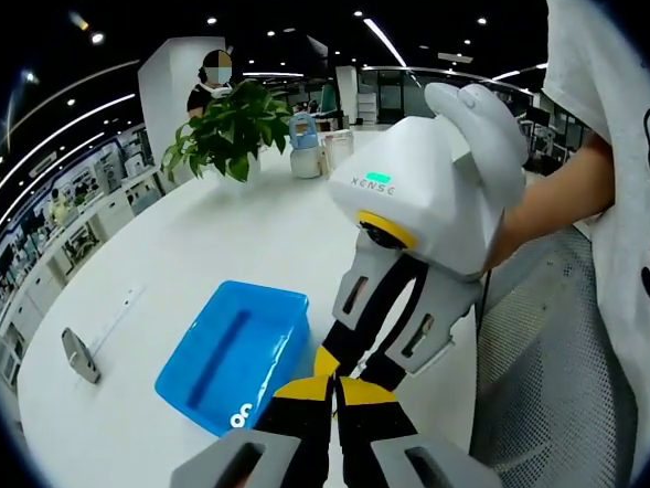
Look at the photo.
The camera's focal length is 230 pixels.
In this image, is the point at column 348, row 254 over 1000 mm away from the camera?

No

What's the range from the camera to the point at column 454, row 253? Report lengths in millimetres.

Approximately 78 mm

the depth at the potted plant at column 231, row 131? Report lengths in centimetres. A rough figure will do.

Approximately 49 cm

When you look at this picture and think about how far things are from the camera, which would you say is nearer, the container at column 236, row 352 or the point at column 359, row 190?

The point at column 359, row 190

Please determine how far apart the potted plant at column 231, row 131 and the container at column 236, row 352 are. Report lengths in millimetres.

Approximately 487 mm

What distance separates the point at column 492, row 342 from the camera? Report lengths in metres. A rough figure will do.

Approximately 0.20 m

